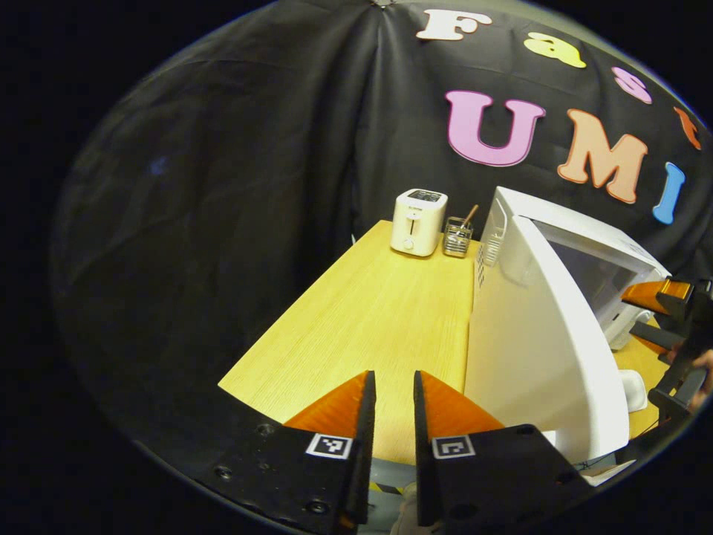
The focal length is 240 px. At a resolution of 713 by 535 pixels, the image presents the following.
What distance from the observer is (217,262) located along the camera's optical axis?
1.431 ft

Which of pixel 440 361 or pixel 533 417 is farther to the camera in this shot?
pixel 440 361

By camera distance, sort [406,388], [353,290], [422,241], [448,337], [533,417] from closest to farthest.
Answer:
[533,417] < [406,388] < [448,337] < [353,290] < [422,241]

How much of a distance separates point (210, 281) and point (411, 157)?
756 millimetres

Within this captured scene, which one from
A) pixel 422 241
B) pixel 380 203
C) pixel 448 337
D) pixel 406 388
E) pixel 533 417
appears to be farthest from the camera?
pixel 380 203

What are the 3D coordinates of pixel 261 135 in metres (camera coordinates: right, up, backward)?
(-0.227, 0.328, -0.425)

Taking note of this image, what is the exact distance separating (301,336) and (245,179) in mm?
375

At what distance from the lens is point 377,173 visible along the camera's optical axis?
2.706 ft

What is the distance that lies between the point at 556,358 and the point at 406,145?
85.3 centimetres

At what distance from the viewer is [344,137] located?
0.736 meters

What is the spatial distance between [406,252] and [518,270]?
1.400 feet

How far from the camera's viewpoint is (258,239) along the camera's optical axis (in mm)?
525

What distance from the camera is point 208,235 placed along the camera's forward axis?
0.398 meters

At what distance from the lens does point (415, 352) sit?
352 mm

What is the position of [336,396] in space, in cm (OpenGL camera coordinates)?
(-1.3, -7.4, -10.4)

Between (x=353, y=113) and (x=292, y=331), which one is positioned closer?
(x=292, y=331)

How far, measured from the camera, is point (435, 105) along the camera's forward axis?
61.1cm

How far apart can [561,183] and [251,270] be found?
37.50 inches

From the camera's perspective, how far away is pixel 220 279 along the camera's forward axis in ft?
1.471

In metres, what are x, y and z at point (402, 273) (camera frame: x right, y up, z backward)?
(0.111, -0.015, -0.563)

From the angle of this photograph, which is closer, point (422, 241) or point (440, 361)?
point (440, 361)

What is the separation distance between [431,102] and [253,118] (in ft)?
1.973

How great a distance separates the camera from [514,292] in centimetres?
21.6
